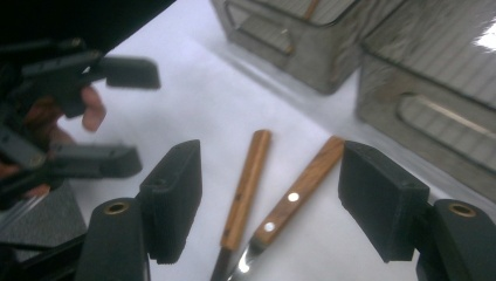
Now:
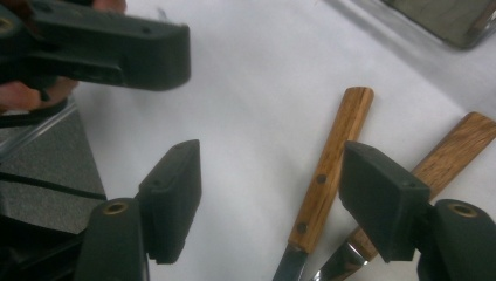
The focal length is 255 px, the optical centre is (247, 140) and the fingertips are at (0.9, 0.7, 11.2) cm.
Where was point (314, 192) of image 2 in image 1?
[234, 207]
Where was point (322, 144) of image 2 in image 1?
[240, 172]
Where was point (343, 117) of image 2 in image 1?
[252, 152]
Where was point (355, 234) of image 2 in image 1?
[256, 230]
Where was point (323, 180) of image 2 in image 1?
[239, 198]
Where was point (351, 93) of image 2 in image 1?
[256, 134]
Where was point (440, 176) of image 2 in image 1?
[310, 181]
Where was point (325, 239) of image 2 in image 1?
[245, 239]
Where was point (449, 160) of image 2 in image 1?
[316, 170]
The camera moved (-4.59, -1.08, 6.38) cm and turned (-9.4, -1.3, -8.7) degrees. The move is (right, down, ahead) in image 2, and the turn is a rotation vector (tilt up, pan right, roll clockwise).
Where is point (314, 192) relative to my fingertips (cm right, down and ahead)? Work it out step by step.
In image 1: (234, 207)
Lens distortion: small
Corrected for the turn = (234, 207) rotated by (9.4, 1.3, 8.7) degrees = (233, 162)
Parallax in x = 233 − 314 = -81 px
Pixels from centre = 233 − 247 = -14 px
Depth = (focal length × move right − pixels from centre × move ahead) / parallax = (255 × (-4.59) − (-14) × 6.38) / (-81) = (-1170.45 − (-89.32)) / (-81) = -1081.13 / (-81) = 13.3 cm
Right of the camera = (x − centre x) × depth / focal length = (314 − 247) × 13.3 / 255 = 3.5 cm
Down from the camera = (y − centre y) × depth / focal length = (192 − 140) × 13.3 / 255 = 2.7 cm
Offset = (right, down, depth) − fingertips = (3.5, 2.7, 13.3) − (0.9, 0.7, 11.2) = (2.6, 2.0, 2.1) cm
If I closed now, would that point be between the fingertips? no
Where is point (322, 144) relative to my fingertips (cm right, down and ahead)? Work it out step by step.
In image 1: (240, 172)
Lens distortion: small
Corrected for the turn = (240, 172) rotated by (9.4, 1.3, 8.7) degrees = (244, 129)
Parallax in x = 244 − 322 = -78 px
Pixels from centre = 244 − 247 = -3 px
Depth = (focal length × move right − pixels from centre × move ahead) / parallax = (255 × (-4.59) − (-3) × 6.38) / (-78) = (-1170.45 − (-19.14)) / (-78) = -1151.31 / (-78) = 14.8 cm
Right of the camera = (x − centre x) × depth / focal length = (322 − 247) × 14.8 / 255 = 4.4 cm
Down from the camera = (y − centre y) × depth / focal length = (144 − 140) × 14.8 / 255 = 0.2 cm
Offset = (right, down, depth) − fingertips = (4.4, 0.2, 14.8) − (0.9, 0.7, 11.2) = (3.5, -0.5, 3.6) cm
If I closed now, would that point be between the fingertips? no
